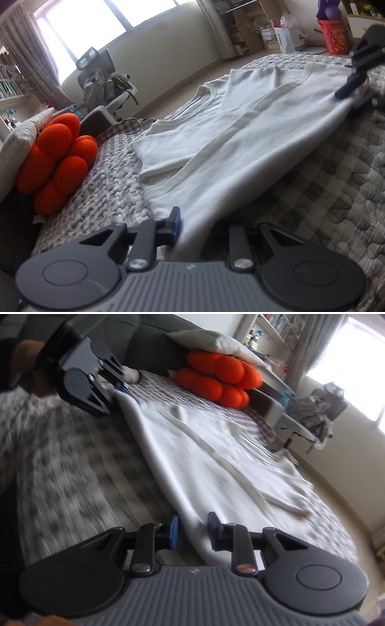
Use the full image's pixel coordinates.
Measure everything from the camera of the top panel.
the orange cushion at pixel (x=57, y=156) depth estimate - 46.2 cm
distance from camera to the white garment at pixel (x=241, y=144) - 19.1 cm
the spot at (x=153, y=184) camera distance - 23.2 cm
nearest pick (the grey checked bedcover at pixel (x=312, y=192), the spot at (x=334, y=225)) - the spot at (x=334, y=225)
